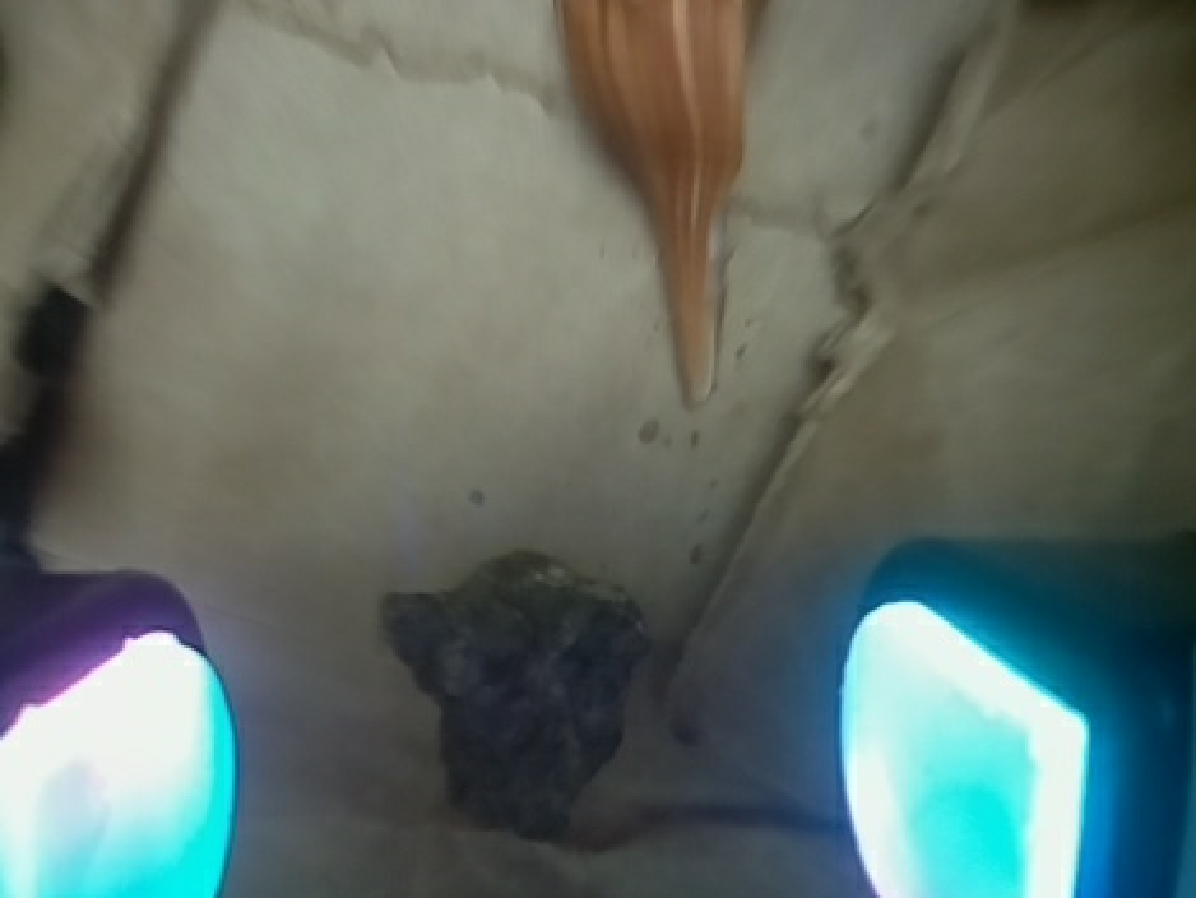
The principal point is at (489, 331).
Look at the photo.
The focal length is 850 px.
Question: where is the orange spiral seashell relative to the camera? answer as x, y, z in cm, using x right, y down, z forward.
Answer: (2.0, -3.2, 9.1)

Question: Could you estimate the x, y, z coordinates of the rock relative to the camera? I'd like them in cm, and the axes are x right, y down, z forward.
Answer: (0.5, 4.4, 10.1)

